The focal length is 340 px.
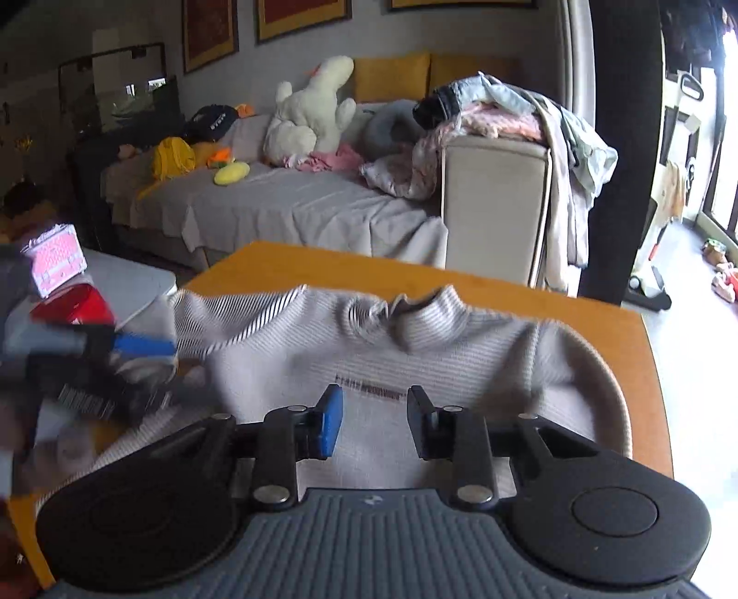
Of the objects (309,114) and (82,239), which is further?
(82,239)

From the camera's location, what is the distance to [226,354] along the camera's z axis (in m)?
0.272

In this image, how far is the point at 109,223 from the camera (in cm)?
184.0

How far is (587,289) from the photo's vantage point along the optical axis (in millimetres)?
1122

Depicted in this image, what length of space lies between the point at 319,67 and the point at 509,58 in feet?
2.815

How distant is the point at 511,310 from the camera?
1.157ft

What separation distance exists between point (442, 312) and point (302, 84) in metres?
1.887

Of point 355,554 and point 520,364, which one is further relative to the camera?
point 520,364

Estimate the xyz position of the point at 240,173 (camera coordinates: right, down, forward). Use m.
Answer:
(-0.596, -0.625, 1.378)

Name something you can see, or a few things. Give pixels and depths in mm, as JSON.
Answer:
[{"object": "white side table", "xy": [124, 281], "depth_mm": 727}, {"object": "sofa", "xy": [300, 207], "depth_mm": 989}]

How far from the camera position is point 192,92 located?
6.482 ft

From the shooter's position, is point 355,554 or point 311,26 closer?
point 355,554

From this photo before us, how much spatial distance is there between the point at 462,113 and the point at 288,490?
80.5 cm

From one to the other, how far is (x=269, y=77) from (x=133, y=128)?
115.1cm

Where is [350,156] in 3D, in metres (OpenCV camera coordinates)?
(-0.092, -0.628, 1.289)

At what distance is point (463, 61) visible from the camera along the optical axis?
3.728ft

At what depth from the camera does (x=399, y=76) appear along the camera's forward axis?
1.266 metres

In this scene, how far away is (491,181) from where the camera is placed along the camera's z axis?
2.202ft
